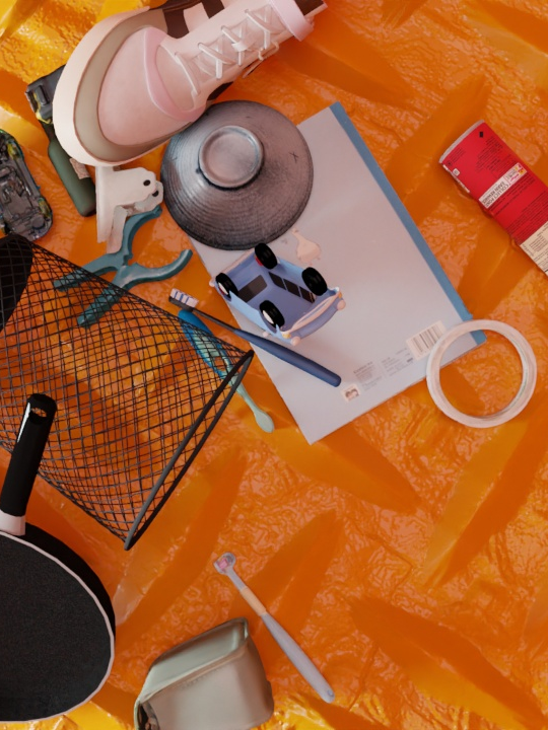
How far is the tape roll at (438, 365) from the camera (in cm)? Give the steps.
Edge pixels: (425, 375), (537, 375)
Real size ≈ 9.6 cm
Size in the image = 537 − 425 = 112 px
Focal length ≈ 930 px
Depth = focal length × real size / size in the image = 930 × 9.6 / 112 = 79.7 cm
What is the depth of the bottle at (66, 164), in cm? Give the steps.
Edge pixels: (44, 123), (93, 214)
Real size ≈ 9.3 cm
Size in the image = √((93 − 44)² + (214 − 123)²) = 103 px
Depth = focal length × real size / size in the image = 930 × 9.3 / 103 = 84.0 cm
